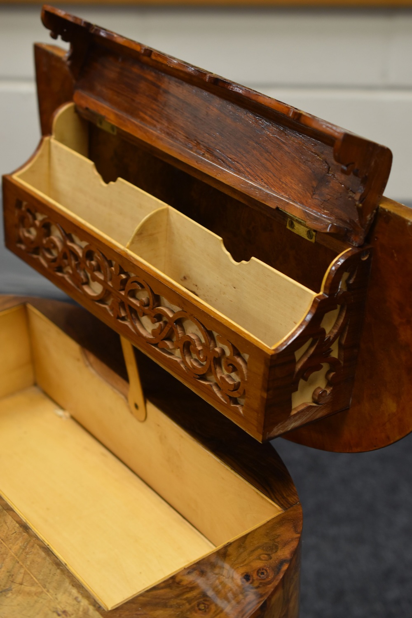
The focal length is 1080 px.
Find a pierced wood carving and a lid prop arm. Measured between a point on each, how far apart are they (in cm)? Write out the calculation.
Pierced wood carving: at (136, 305), depth ≈ 74.9 cm
Lid prop arm: at (133, 382), depth ≈ 81.0 cm
Offset across the image ≈ 5.7 cm
Depth offset = 81.0 - 74.9 = 6.1 cm
Distance = √(offset across the image² + depth offset²) = √(5.7² + 6.1²) = 8.3 cm
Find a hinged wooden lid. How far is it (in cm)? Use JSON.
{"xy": [225, 132], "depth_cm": 73.7}
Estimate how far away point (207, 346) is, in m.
0.694
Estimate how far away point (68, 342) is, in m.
0.884
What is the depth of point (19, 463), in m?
0.856
